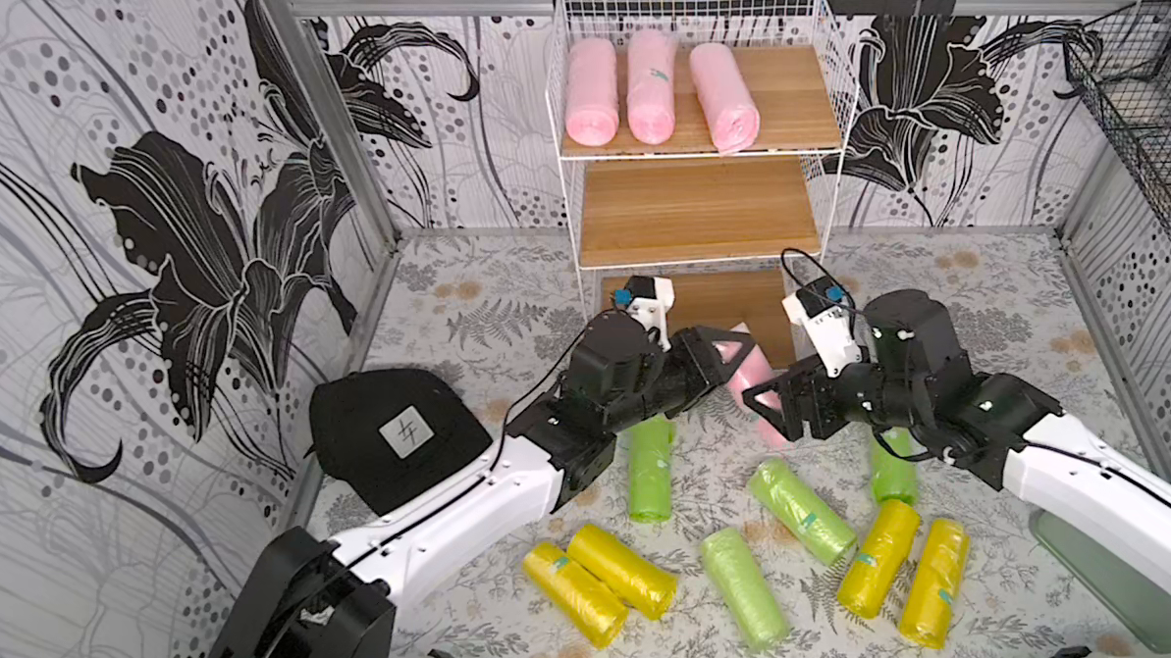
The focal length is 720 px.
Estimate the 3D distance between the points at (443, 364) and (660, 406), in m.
0.507
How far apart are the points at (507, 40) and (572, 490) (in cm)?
66.8
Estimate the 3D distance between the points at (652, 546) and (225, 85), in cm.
75.4
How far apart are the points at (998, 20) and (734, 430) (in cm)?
67.4
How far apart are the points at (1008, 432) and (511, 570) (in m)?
0.612
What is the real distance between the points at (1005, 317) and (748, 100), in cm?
63.6
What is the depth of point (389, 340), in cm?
109.6
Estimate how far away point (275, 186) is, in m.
0.952
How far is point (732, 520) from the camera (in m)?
0.914
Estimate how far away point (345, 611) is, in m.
0.419
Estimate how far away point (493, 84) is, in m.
1.060
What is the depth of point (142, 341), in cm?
72.5
